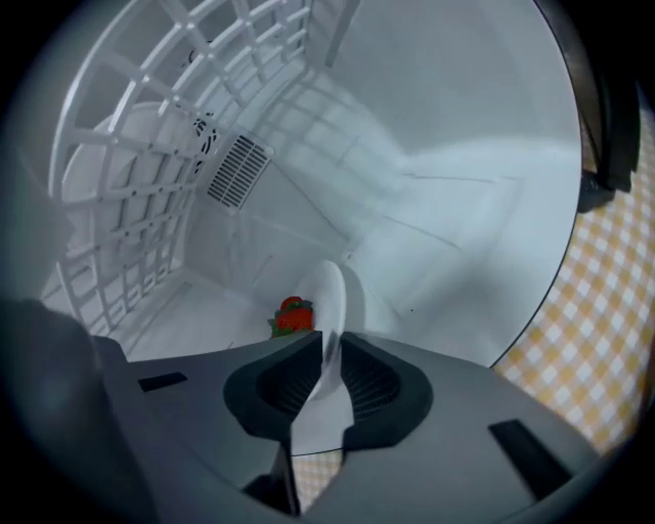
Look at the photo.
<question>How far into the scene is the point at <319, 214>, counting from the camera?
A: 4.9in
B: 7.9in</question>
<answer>B</answer>
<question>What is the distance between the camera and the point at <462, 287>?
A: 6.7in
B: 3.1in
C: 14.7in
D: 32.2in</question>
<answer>B</answer>
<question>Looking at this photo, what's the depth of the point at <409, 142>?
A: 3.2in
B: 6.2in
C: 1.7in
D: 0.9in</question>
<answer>B</answer>
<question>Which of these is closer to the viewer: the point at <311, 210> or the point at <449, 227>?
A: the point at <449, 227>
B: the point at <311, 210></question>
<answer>A</answer>
